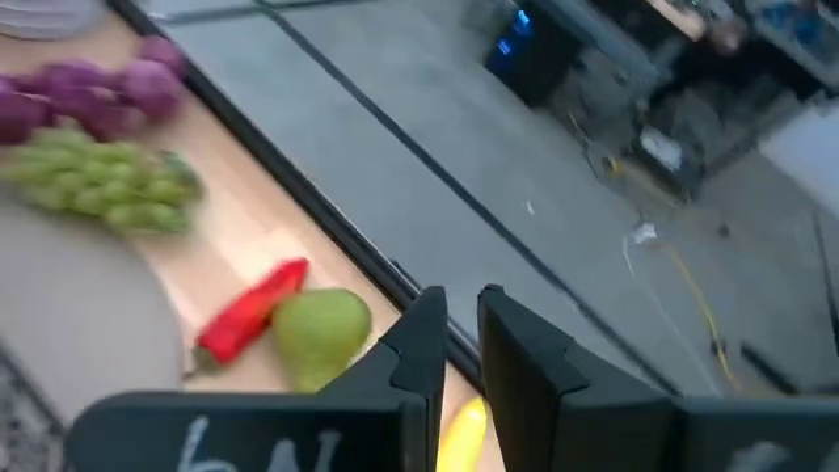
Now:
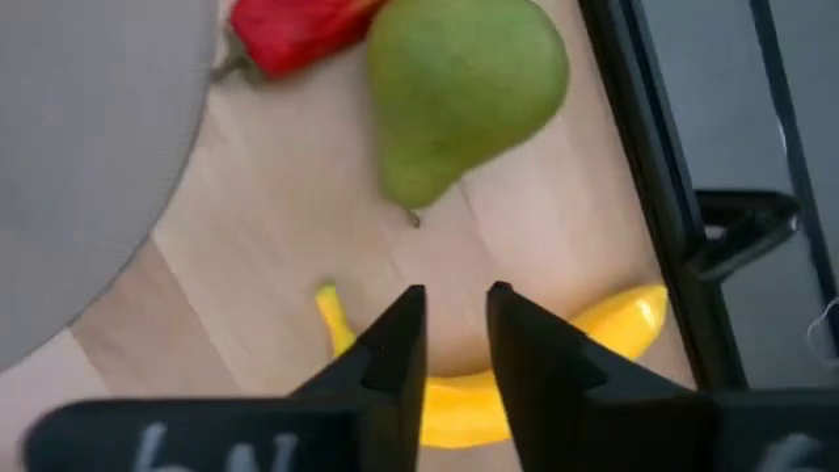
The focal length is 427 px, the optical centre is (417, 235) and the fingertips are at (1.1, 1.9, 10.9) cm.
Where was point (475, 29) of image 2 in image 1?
[321, 305]
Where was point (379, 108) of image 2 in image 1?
[288, 354]
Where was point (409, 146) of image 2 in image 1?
[308, 364]
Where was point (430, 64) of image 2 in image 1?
[306, 326]
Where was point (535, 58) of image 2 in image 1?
[351, 308]
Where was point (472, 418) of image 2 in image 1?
out of view
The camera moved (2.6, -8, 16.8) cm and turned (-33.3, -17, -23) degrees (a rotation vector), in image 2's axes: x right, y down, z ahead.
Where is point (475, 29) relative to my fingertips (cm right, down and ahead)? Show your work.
Same point in image 1: (321, 305)
Lens distortion: small
Corrected for the turn = (321, 305) rotated by (33.3, 17, 23) degrees = (479, 31)
Disparity in x = 479 - 475 = 4 px, too small to triangulate
Depth by eye: about 15.3 cm
Right of the camera = (x - centre x) * depth / focal length = (475 - 417) * 15.3 / 427 = 2.1 cm
Down from the camera = (y - centre y) * depth / focal length = (29 - 235) * 15.3 / 427 = -7.4 cm
Offset = (right, down, depth) - fingertips = (2.1, -7.4, 15.3) - (1.1, 1.9, 10.9) = (1.0, -9.3, 4.4) cm
Would the fingertips close on that exact spot? no
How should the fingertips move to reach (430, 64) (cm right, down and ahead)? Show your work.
Same point in image 1: (306, 326)
Lens distortion: small
Corrected for the turn = (306, 326) rotated by (33.3, 17, 23) degrees = (457, 48)
Disparity in x = 457 - 430 = 27 px
Pixels from centre = 457 - 417 = 40 px
Depth = (focal length * move right - pixels from centre * move ahead) / disparity = (427 * 2.6 - 40 * 16.8) / 27 = (1110.2 - 672) / 27 = 438.2 / 27 = 16.2 cm
Right of the camera = (x - centre x) * depth / focal length = (430 - 417) * 16.2 / 427 = 0.5 cm
Down from the camera = (y - centre y) * depth / focal length = (64 - 235) * 16.2 / 427 = -6.5 cm
Offset = (right, down, depth) - fingertips = (0.5, -6.5, 16.2) - (1.1, 1.9, 10.9) = (-0.6, -8.4, 5.3) cm
Would the fingertips close on that exact spot? no
